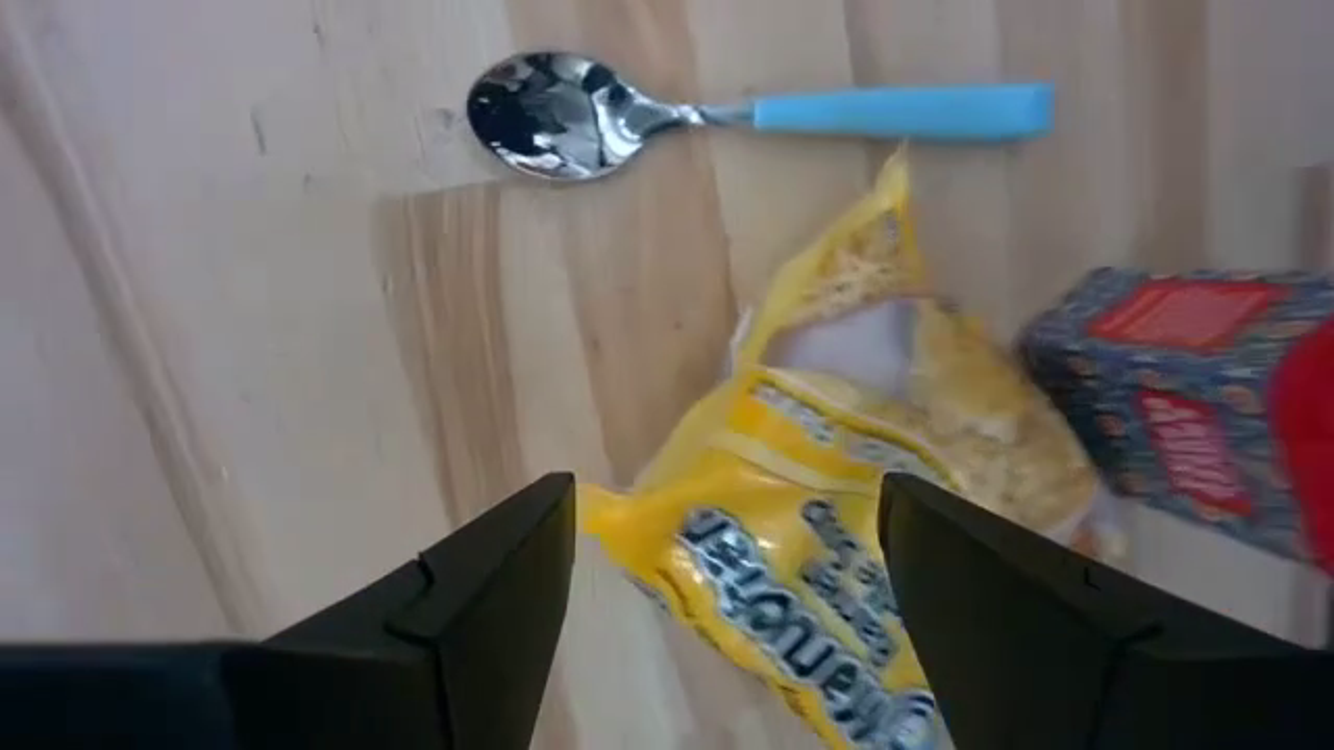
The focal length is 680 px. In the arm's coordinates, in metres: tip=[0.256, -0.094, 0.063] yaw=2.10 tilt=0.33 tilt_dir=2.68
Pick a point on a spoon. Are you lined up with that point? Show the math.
Spoon: pixel (563, 121)
Going straight down, the gripper lands at: (635, 407)
Error right in the image: about -0.018 m
Error up in the image: about 0.071 m
Image right, in the arm's axes = (cos(yaw), sin(yaw)) = (cos(2.10), sin(2.10)) = (-0.505, 0.863)
Image up, in the arm's axes = (-sin(yaw), cos(yaw)) = (-0.863, -0.505)
Move = error right * image right + error up * image up = -0.018 * (-0.505, 0.863) + 0.071 * (-0.863, -0.505) = (-0.052, -0.051) m
Goal = tip + move = (0.256, -0.094) + (-0.052, -0.051) = (0.204, -0.145) m
Length of the move = sqrt((-0.052)^2 + (-0.051)^2) = 0.073 m
Lined up (within 0.02 m)? 0.073 >= 0.02, so no
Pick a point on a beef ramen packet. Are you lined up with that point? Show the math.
Beef ramen packet: pixel (872, 386)
Going straight down, the gripper lands at: (635, 407)
Error right in the image: about 0.046 m
Error up in the image: about 0.010 m
Image right, in the arm's axes = (cos(yaw), sin(yaw)) = (cos(2.10), sin(2.10)) = (-0.505, 0.863)
Image up, in the arm's axes = (-sin(yaw), cos(yaw)) = (-0.863, -0.505)
Move = error right * image right + error up * image up = 0.046 * (-0.505, 0.863) + 0.010 * (-0.863, -0.505) = (-0.032, 0.035) m
Goal = tip + move = (0.256, -0.094) + (-0.032, 0.035) = (0.224, -0.059) m
Length of the move = sqrt((-0.032)^2 + 0.035^2) = 0.047 m
Lined up (within 0.02 m)? 0.047 >= 0.02, so no
